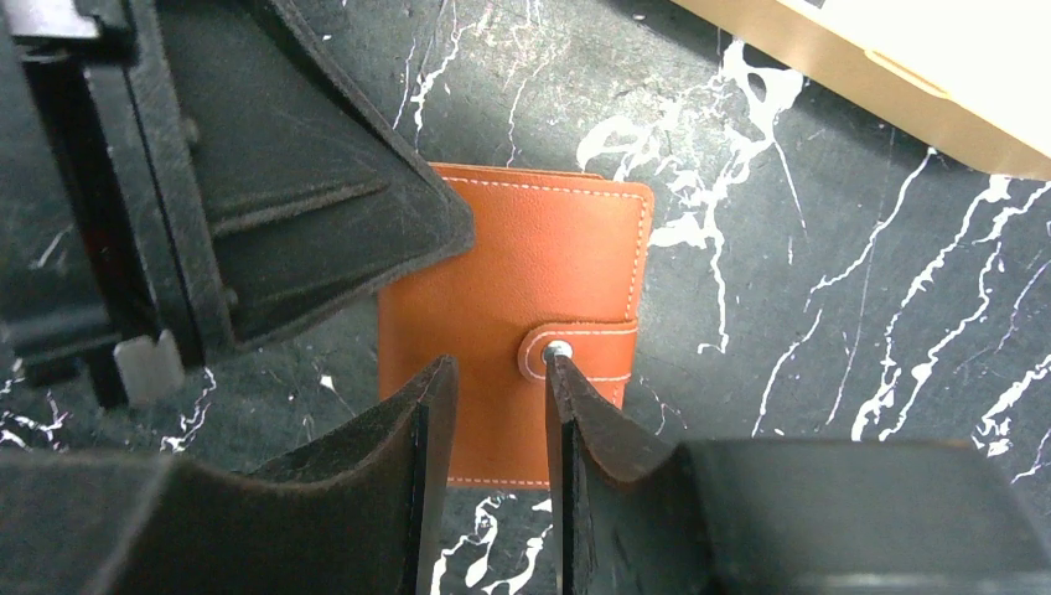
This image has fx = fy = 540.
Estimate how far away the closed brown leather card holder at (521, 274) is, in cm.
16.9
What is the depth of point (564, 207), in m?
0.156
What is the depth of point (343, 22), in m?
0.153
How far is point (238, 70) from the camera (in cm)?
9.5
